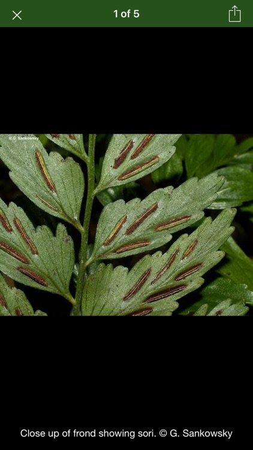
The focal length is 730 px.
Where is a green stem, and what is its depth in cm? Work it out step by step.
Location: (86, 224)
Endpoints: (77, 314), (95, 134)
Apparent size = sqrt((95 - 77)^2 + (314 - 134)^2) = 181 px
Actual size: about 3.2 cm
Distance = focal length * actual size / apparent size = 730 * 3.2 / 181 = 12.9 cm
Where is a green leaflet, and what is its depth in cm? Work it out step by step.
Location: (157, 275)
Endpoints: (83, 314), (232, 230)
Apparent size = sqrt((232 - 83)^2 + (314 - 230)^2) = 171 px
Actual size: about 3.0 cm
Distance = focal length * actual size / apparent size = 730 * 3.0 / 171 = 12.8 cm
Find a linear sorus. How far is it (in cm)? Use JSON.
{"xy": [165, 293], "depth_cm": 12.7}
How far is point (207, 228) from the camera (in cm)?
12.5
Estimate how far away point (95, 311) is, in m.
0.13
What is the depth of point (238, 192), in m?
0.17
